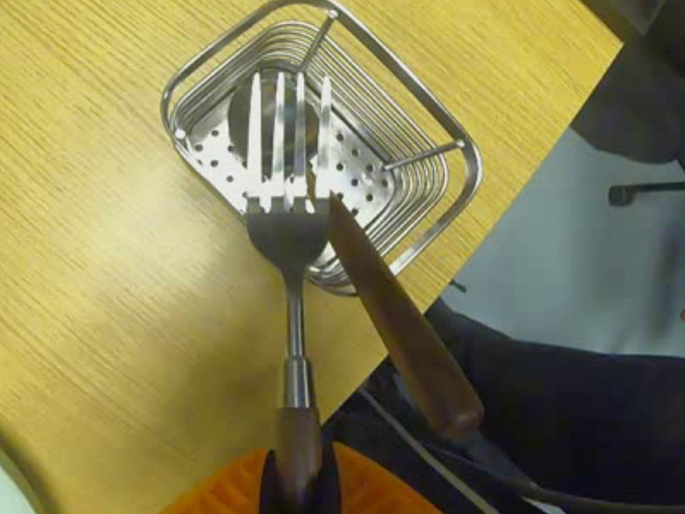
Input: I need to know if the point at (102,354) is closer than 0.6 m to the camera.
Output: yes
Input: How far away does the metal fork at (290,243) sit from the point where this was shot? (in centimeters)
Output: 16.1
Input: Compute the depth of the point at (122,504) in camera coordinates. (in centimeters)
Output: 25.3
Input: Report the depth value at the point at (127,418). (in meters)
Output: 0.254
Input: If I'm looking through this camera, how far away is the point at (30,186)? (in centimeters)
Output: 24.0
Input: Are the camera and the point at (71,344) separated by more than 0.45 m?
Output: no
